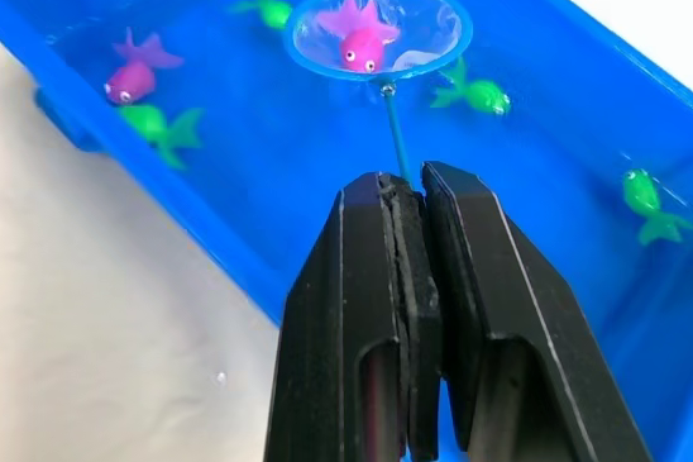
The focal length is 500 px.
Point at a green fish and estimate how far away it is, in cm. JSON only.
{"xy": [640, 190], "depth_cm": 24.2}
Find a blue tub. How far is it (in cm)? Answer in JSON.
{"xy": [578, 136], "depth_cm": 25.2}
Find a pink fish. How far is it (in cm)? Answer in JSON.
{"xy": [132, 82], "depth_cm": 21.3}
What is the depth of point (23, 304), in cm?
18.5
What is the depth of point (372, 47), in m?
0.194
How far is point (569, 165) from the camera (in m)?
0.247
